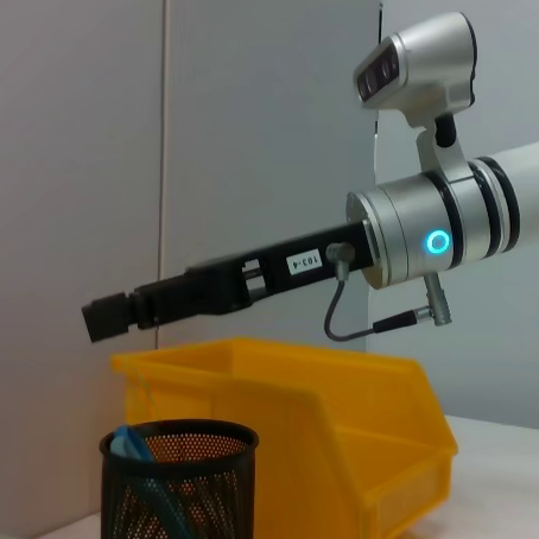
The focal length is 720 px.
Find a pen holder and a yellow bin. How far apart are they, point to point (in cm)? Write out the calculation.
Pen holder: at (177, 481), depth ≈ 35.4 cm
Yellow bin: at (327, 420), depth ≈ 43.6 cm
Gap across the image ≈ 7.2 cm
Depth gap = 43.6 - 35.4 = 8.2 cm
Total distance = √(gap across the image² + depth gap²) = √(7.2² + 8.2²) = 10.9 cm
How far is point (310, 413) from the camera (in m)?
0.441
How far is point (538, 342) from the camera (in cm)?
90.1
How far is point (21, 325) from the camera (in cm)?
49.2
